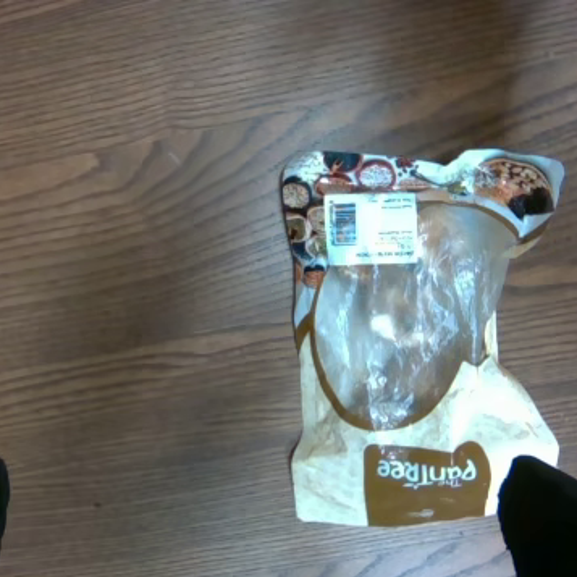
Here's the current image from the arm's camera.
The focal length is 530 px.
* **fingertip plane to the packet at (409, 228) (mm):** 194
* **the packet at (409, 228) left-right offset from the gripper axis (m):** 0.087 right
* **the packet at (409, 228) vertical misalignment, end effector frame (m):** 0.020 down
